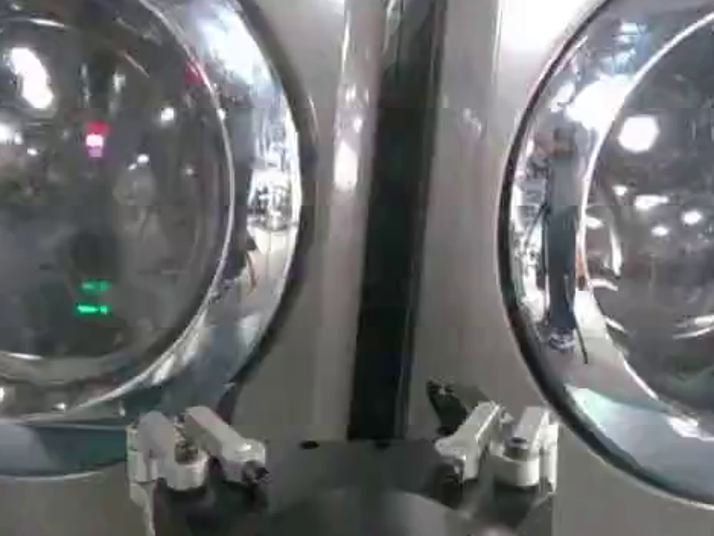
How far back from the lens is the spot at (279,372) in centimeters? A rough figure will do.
Approximately 53 cm.
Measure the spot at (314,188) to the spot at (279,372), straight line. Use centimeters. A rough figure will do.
Just about 20 cm.
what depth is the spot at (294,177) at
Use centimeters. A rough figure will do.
I'd say 48 cm.
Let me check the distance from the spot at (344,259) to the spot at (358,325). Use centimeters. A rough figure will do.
Best guess: 8 cm.
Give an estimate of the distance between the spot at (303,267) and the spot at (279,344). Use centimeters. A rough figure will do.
Looks like 9 cm.
